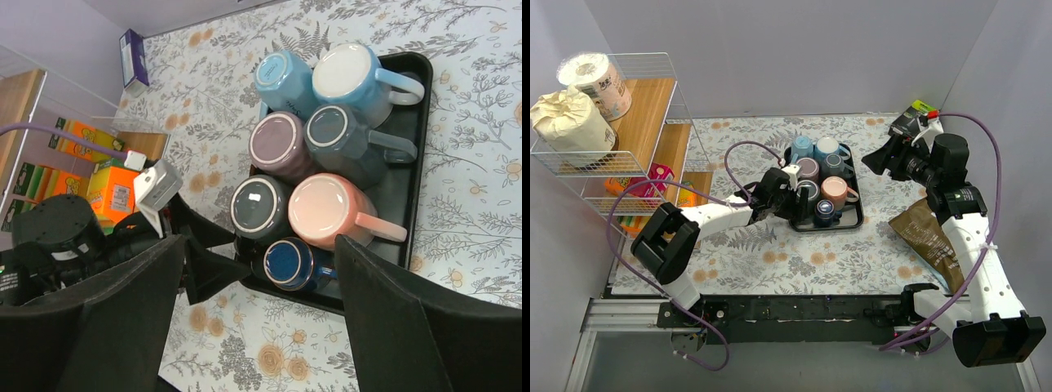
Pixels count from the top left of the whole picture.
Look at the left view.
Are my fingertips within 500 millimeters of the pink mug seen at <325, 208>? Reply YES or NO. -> YES.
